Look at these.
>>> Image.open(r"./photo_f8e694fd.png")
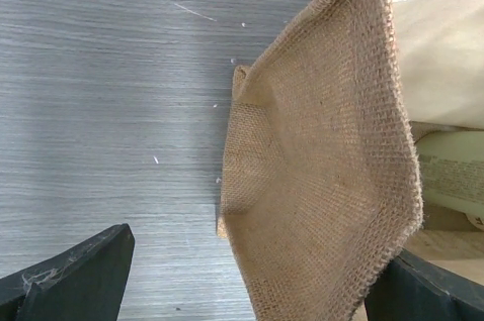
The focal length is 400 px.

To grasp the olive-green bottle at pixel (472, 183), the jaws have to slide right.
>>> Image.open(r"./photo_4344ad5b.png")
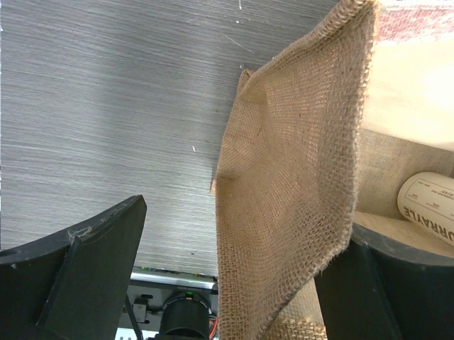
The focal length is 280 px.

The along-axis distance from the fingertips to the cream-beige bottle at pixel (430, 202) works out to 3.5 inches.
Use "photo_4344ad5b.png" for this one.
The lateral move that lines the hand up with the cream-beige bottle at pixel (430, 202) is 9.2 inches to the right.
